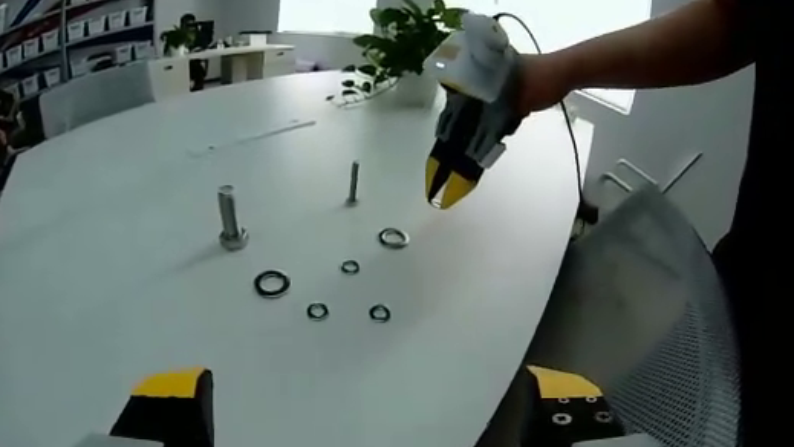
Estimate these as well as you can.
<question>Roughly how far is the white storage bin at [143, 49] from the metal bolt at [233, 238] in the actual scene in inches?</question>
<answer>My estimate is 153.2 inches.</answer>
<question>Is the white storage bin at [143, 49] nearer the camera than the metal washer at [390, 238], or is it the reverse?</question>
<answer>The metal washer is the nearer one.</answer>
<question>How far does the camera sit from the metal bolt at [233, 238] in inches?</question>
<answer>Looks like 12.8 inches.</answer>
